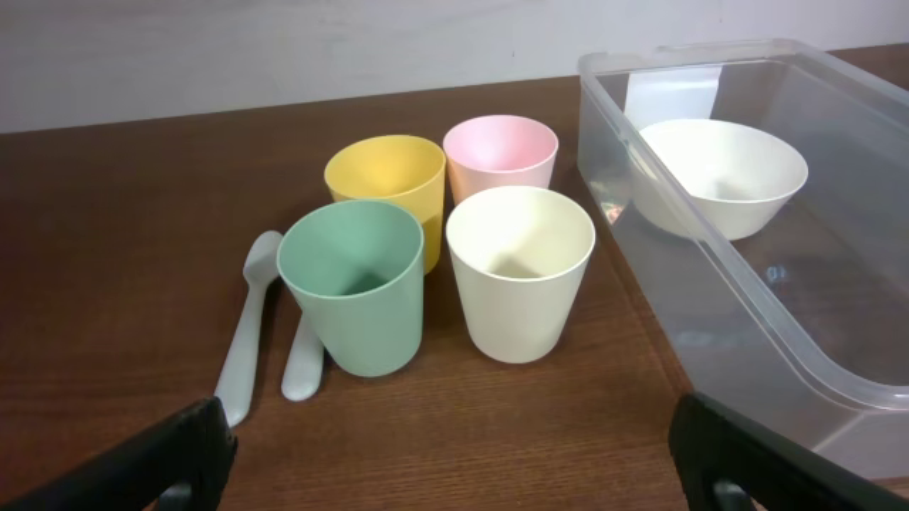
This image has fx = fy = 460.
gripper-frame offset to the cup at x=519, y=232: Right 0.038 m, down 0.037 m, forward 0.185 m.
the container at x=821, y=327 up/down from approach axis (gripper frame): Down 0.091 m.
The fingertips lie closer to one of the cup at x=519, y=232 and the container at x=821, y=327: the cup.
